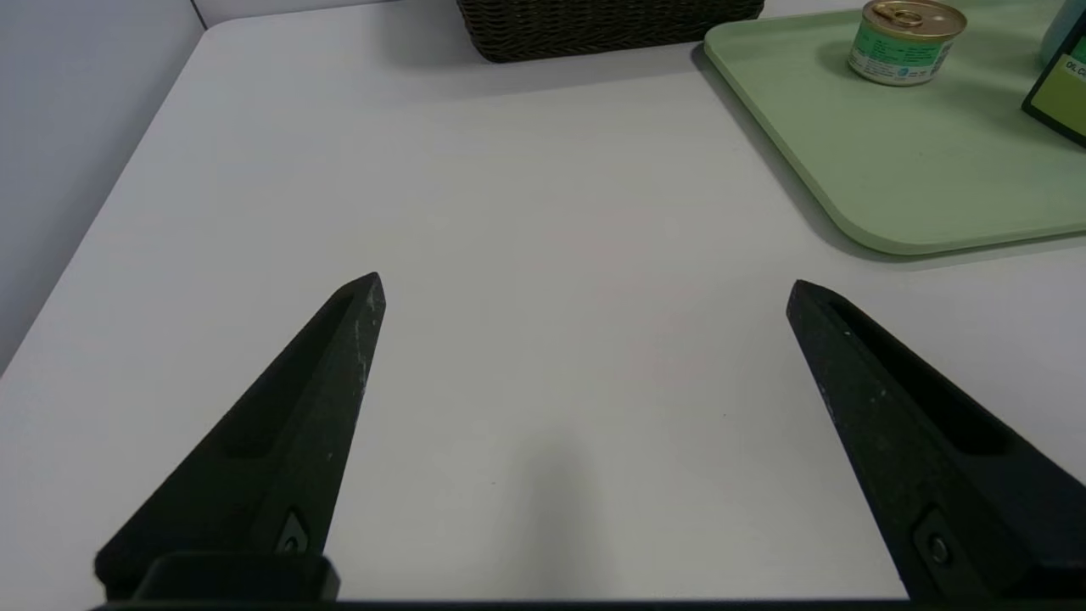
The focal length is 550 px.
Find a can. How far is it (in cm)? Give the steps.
Pixel: (910, 28)
Opposite edges: (859, 28), (947, 53)
Span in the image = √((947 − 859)² + (53 − 28)²) = 91 px
Physical span ≈ 5.9 cm
Distance = focal length × physical span ÷ span in the image = 550 × 5.9 ÷ 91 = 35.7 cm
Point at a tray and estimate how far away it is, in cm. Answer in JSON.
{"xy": [937, 172], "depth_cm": 32.2}
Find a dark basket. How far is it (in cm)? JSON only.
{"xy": [518, 28], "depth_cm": 41.6}
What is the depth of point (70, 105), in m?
0.354
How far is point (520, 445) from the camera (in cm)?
22.5
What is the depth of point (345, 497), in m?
0.215
